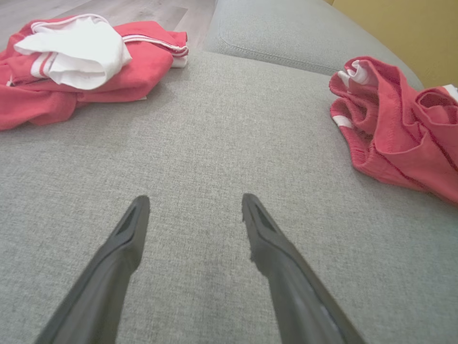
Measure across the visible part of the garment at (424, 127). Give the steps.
True span ≈ 7.7 cm
Edges: (403, 186), (440, 87)
Span in the image = √((440 - 403)² + (186 - 87)²) = 106 px
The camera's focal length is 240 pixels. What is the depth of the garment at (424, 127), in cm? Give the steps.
Depth = focal length × true span / span in the image = 240 × 7.7 / 106 = 17.4 cm
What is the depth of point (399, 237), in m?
0.160
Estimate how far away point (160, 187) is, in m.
0.164
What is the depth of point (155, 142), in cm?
19.1
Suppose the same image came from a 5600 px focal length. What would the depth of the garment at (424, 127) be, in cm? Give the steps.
Depth = focal length × true span / span in the image = 5600 × 7.7 / 106 = 406.8 cm
